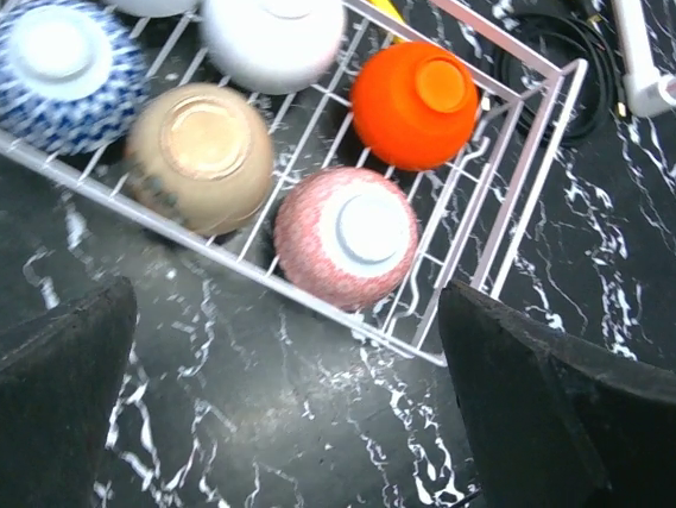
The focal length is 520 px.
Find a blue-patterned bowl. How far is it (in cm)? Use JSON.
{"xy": [63, 91], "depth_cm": 33.9}
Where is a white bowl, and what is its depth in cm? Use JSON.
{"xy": [272, 7], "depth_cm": 36.6}
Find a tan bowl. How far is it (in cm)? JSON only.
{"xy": [200, 154], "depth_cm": 34.0}
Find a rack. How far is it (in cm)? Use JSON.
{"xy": [468, 217], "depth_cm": 46.0}
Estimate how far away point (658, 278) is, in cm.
54.4
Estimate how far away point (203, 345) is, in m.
0.426
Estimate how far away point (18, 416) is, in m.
0.086
